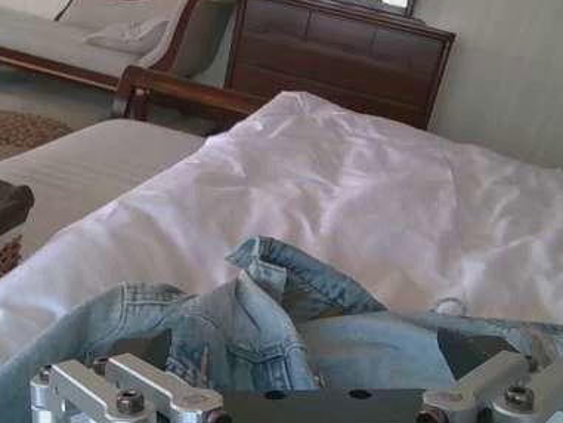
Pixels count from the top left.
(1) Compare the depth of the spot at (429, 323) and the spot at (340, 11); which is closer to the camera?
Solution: The spot at (429, 323).
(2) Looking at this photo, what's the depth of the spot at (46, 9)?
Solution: 3.78 metres.
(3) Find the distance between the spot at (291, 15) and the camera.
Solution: 3.08 metres.
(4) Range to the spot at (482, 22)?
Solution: 3.35 metres.
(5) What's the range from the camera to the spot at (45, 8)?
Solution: 3.78 metres.
